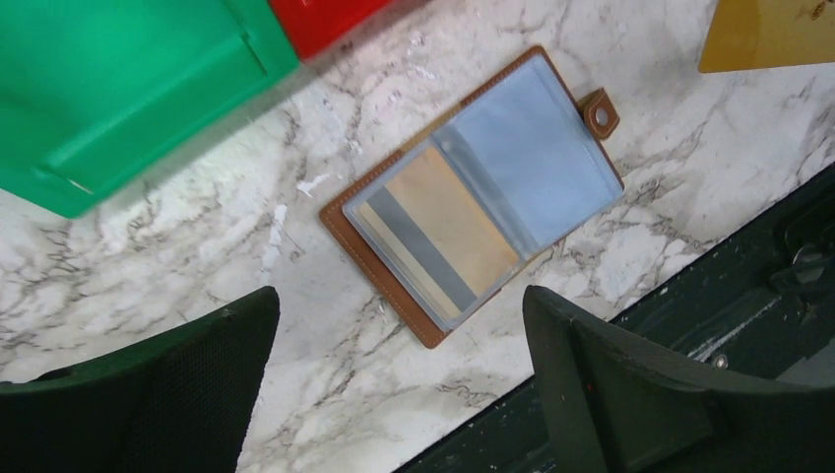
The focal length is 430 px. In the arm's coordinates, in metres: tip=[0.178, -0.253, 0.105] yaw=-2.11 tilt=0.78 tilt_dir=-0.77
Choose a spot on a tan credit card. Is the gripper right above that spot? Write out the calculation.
Tan credit card: pixel (440, 223)
Spot straight below the gripper: (370, 257)
Offset right in the picture: about 0.039 m
Offset up in the picture: about 0.019 m
Picture right, in the arm's axes = (cos(yaw), sin(yaw)) = (cos(-2.11), sin(-2.11)) = (-0.513, -0.858)
Picture up, in the arm's axes = (-sin(yaw), cos(yaw)) = (0.858, -0.513)
Move = offset right * picture right + offset up * picture up = 0.039 * (-0.513, -0.858) + 0.019 * (0.858, -0.513) = (-0.004, -0.043) m
Target = tip + move = (0.178, -0.253) + (-0.004, -0.043) = (0.174, -0.296) m
Length of the move = sqrt((-0.004)^2 + (-0.043)^2) = 0.043 m
Lined up (within 0.02 m)? 0.043 >= 0.02, so no
